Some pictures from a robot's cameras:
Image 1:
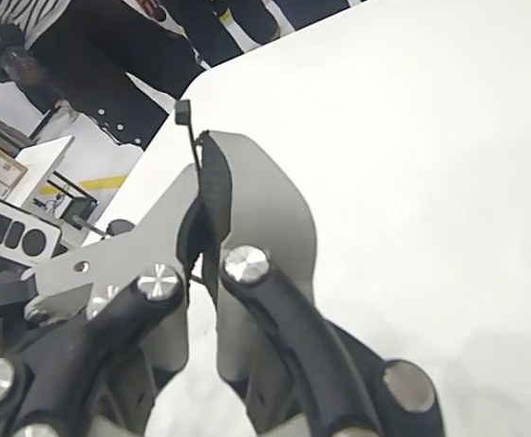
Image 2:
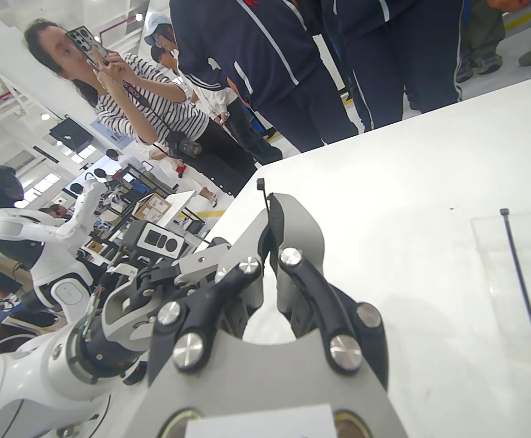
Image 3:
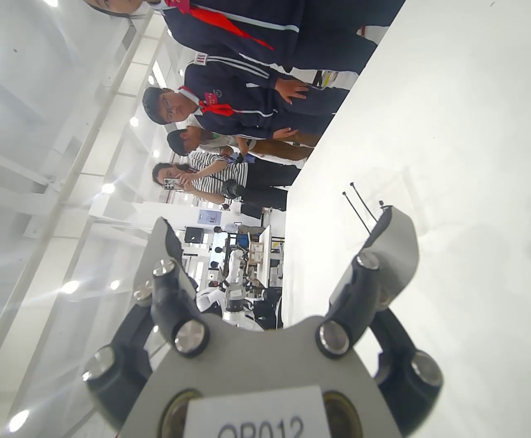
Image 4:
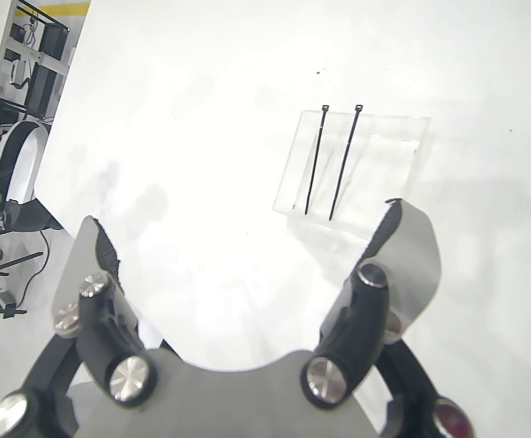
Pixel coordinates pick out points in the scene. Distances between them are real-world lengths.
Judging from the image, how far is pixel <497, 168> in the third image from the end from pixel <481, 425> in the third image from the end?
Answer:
About 23.6 centimeters.
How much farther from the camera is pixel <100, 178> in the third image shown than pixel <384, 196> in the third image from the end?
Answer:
224.4 centimeters.
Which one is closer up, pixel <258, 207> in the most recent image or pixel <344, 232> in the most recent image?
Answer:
Pixel <344, 232> in the most recent image.
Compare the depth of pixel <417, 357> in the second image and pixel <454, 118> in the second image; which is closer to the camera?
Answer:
Pixel <417, 357> in the second image.
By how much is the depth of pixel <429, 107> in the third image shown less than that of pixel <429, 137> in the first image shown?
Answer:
6.6 centimeters.
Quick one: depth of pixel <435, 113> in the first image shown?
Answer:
About 29.8 centimeters.
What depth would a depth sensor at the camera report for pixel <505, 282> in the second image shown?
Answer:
About 14.7 centimeters.
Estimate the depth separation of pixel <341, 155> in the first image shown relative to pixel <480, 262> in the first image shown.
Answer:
About 11.2 centimeters.
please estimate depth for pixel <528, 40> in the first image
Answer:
About 27.8 centimeters.
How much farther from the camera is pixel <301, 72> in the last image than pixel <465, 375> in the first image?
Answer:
4.7 centimeters.
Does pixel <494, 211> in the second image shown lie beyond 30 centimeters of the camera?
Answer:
No.
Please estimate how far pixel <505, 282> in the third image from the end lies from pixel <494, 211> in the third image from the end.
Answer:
About 7.3 centimeters.
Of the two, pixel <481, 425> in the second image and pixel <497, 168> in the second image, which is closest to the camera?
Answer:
Pixel <481, 425> in the second image.
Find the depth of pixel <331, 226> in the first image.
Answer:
About 30.7 centimeters.
